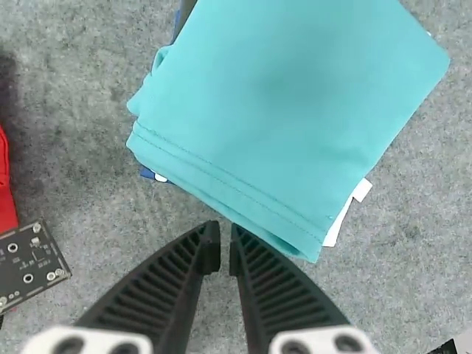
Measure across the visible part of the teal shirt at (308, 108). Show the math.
Real size ≈ 14.0 cm
Endpoints: (185, 23), (380, 158)
Apparent size = √((380 − 185)² + (158 − 23)²) = 237 px
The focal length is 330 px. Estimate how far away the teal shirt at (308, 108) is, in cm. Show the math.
Distance from the camera = focal length × real size / apparent size = 330 × 14.0 / 237 = 19.5 cm
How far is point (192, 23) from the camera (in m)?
0.194
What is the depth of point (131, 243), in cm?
27.2
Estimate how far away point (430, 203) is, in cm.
29.3
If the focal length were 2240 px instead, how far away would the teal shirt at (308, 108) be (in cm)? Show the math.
Distance from the camera = focal length × real size / apparent size = 2240 × 14.0 / 237 = 132.3 cm
